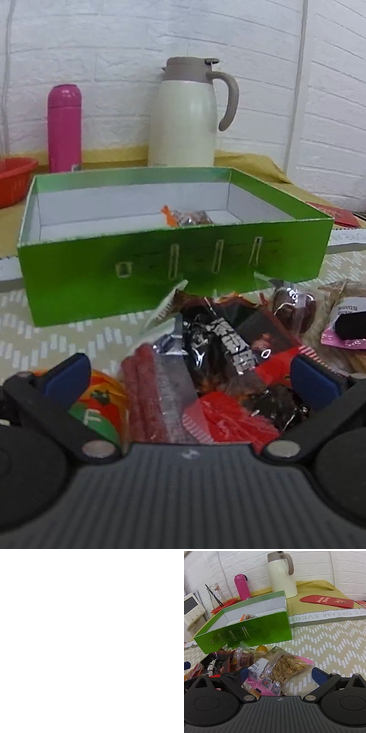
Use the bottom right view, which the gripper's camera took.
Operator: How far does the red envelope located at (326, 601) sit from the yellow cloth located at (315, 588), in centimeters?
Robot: Looks like 21.4 centimeters.
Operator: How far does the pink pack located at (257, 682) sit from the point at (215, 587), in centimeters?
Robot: Looks like 58.2 centimeters.
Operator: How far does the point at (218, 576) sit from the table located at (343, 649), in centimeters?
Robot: Looks like 76.5 centimeters.
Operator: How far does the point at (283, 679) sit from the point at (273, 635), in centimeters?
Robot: Looks like 11.2 centimeters.
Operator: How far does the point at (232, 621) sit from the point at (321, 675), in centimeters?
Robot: Looks like 41.0 centimeters.
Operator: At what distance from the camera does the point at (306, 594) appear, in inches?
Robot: Depth: 18.6 inches.
